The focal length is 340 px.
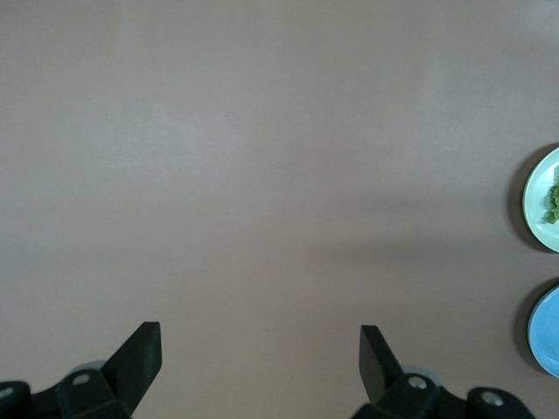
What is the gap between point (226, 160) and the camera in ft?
1.926

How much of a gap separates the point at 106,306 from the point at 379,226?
0.519 metres

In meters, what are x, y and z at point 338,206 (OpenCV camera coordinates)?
(0.099, -0.012, 0.595)

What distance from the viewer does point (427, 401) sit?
97 mm

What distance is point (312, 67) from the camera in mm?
568

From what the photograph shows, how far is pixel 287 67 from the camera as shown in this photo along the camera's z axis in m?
0.568

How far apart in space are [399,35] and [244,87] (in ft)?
0.895

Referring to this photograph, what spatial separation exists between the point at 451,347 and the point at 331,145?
436 millimetres

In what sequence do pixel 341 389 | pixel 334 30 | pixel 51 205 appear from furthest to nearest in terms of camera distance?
pixel 341 389 → pixel 51 205 → pixel 334 30

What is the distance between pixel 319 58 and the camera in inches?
22.29

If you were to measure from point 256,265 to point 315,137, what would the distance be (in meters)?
0.249

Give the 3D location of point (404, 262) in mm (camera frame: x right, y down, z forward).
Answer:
(220, 88, 607)

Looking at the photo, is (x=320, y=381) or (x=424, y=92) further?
(x=320, y=381)

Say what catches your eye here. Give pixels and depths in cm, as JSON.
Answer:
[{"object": "mint plate", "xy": [538, 200], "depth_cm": 58.5}]

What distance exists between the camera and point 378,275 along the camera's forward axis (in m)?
0.610

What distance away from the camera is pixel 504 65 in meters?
0.566

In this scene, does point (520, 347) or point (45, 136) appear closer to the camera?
point (45, 136)

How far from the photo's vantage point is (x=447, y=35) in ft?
1.840
